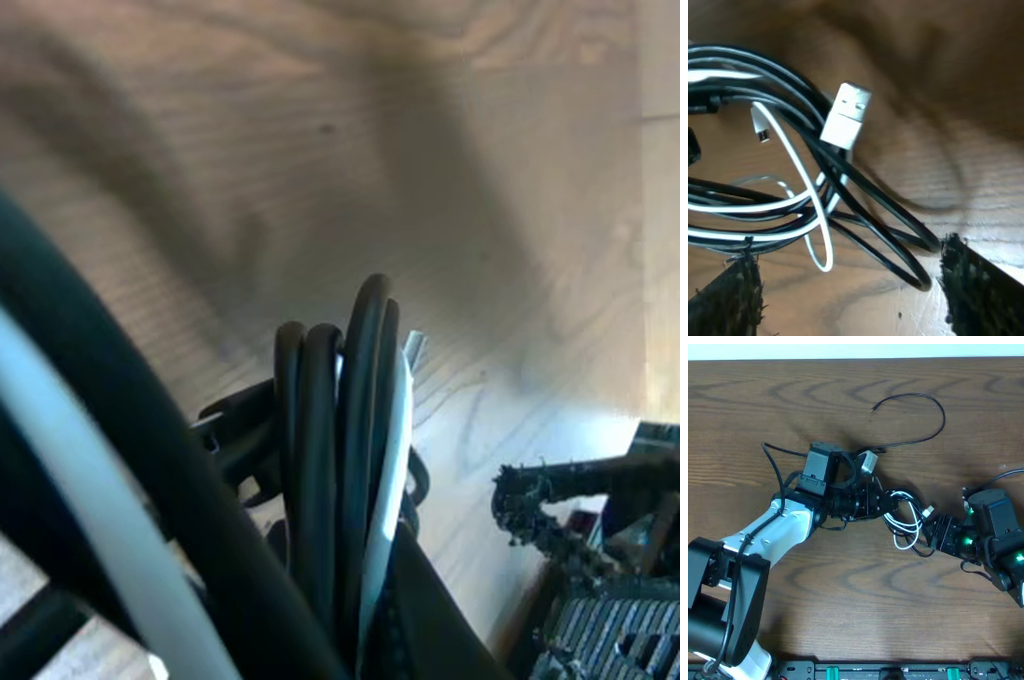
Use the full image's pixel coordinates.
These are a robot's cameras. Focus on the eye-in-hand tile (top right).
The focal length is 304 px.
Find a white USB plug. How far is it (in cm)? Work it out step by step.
Pixel: (846, 115)
Edge pixels: (830, 110), (862, 122)
Apparent size = √((862 - 830)² + (122 - 110)²) = 34 px
Real size ≈ 1.4 cm
Distance from the camera = focal length × real size / apparent size = 304 × 1.4 / 34 = 12.5 cm
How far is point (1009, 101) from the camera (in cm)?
14.2
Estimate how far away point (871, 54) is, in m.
0.179
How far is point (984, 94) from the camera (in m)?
0.148
